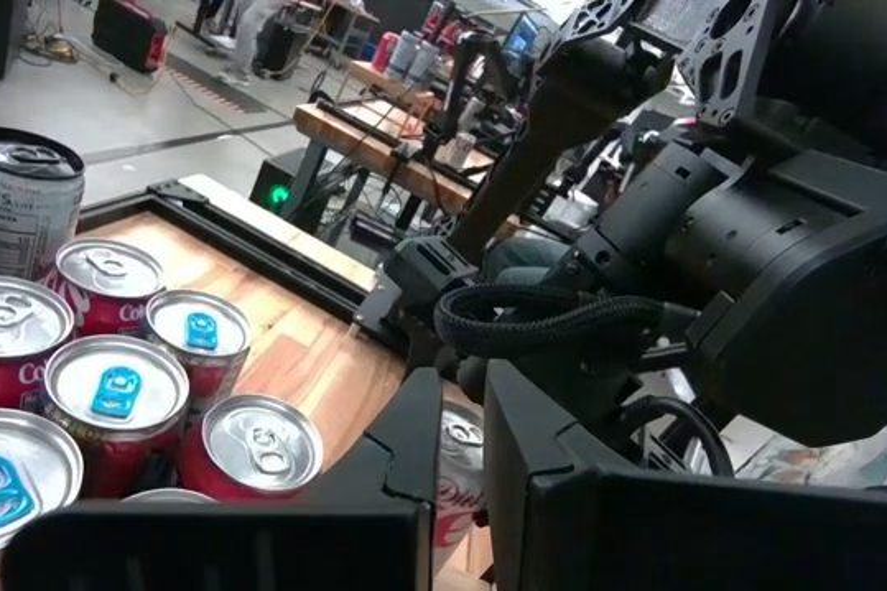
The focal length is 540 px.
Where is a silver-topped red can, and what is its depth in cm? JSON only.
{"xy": [250, 451], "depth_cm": 22.3}
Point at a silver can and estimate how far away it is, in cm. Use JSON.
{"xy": [28, 172], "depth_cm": 26.0}
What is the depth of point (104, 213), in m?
0.620
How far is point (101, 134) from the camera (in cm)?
292.4
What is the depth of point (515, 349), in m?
0.204
